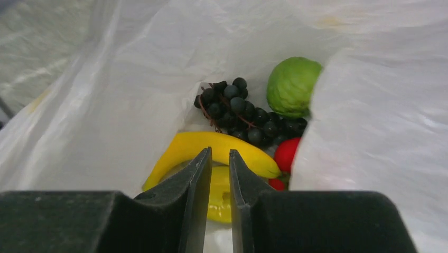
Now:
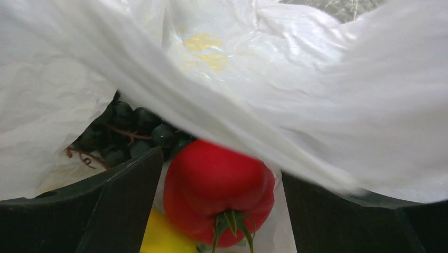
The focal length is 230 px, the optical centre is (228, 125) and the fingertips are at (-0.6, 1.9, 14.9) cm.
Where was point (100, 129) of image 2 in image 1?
[233, 115]
